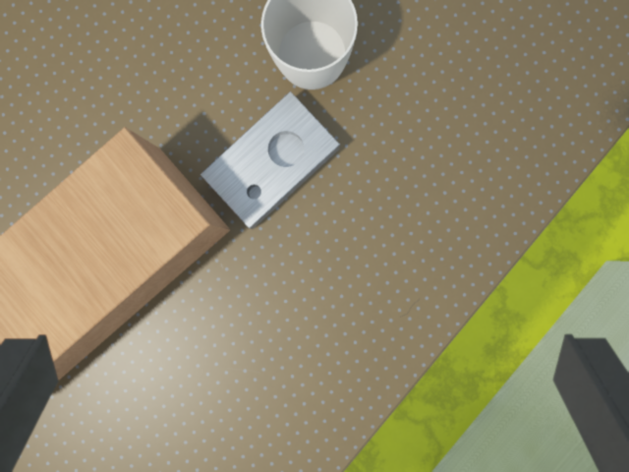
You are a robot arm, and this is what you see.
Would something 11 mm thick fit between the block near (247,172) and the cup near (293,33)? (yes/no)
no
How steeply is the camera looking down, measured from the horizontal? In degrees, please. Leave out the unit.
88
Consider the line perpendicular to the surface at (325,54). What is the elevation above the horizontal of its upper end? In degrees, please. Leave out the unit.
90
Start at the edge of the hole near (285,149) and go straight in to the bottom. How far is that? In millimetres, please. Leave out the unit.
12
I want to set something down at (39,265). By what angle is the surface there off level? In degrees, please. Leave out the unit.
0
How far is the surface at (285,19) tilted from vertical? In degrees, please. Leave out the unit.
6
